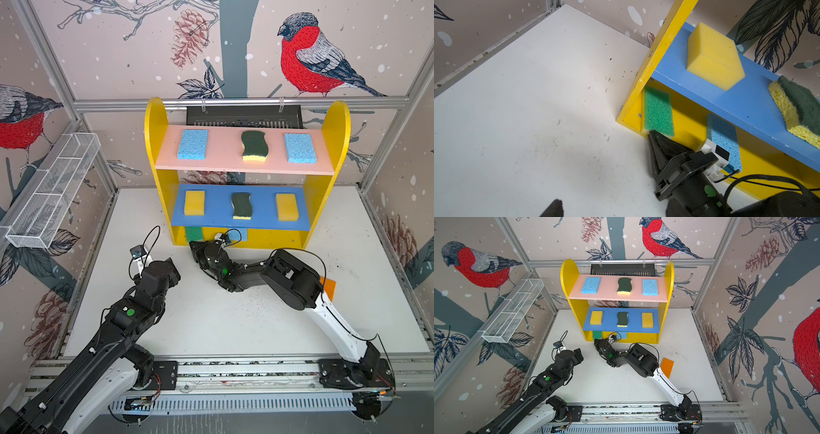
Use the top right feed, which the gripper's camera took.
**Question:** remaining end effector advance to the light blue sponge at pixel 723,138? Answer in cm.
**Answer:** 23.2 cm along the approach axis.

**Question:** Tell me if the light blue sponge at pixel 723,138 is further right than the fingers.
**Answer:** Yes

